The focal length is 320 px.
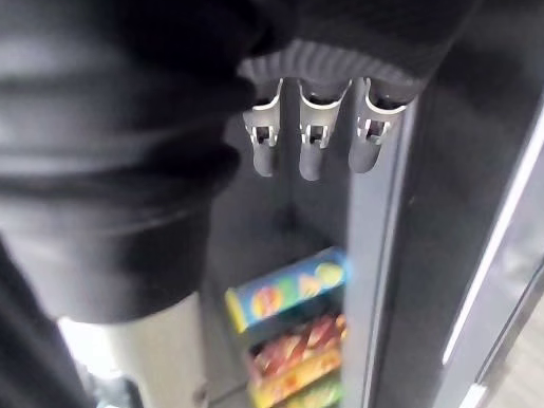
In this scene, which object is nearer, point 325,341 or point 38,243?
point 38,243

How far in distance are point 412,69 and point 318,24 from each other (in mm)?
27

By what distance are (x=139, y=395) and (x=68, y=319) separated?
0.086 ft

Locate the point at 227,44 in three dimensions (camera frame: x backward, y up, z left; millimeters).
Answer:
(-57, 27, 8)

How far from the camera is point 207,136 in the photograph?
0.06 m

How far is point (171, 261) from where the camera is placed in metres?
0.07

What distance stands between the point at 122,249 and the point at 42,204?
0.01 meters

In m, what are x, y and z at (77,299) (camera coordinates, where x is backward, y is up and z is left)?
(-0.066, -0.020, 0.041)

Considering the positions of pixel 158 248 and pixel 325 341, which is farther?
pixel 325 341

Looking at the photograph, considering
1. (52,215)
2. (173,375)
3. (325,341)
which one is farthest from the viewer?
(325,341)

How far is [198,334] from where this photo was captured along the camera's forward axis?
83 mm

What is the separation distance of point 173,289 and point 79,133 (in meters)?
0.04

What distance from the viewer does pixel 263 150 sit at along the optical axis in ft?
0.54

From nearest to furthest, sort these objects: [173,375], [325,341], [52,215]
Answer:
1. [52,215]
2. [173,375]
3. [325,341]

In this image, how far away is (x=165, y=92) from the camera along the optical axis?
0.164 ft

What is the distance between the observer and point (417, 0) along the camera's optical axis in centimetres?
6.3

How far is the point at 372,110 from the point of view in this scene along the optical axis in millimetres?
124

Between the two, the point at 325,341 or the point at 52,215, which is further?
the point at 325,341

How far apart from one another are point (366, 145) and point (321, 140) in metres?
0.03

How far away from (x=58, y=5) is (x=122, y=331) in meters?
0.06

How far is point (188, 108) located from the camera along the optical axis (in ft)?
0.18

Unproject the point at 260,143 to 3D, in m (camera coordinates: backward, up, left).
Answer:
(-0.161, 0.030, 0.006)

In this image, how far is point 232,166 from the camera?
7.0cm
